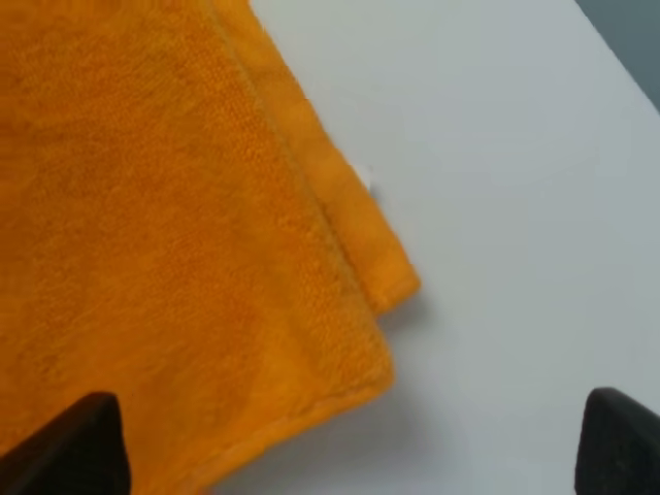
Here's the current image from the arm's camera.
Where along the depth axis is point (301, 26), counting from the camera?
224 millimetres

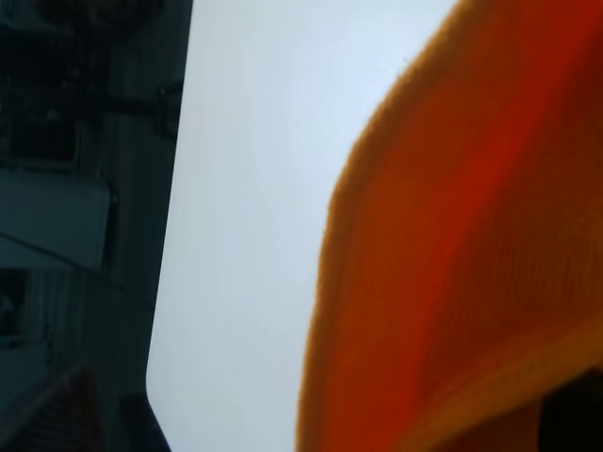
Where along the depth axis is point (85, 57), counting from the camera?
3030 millimetres

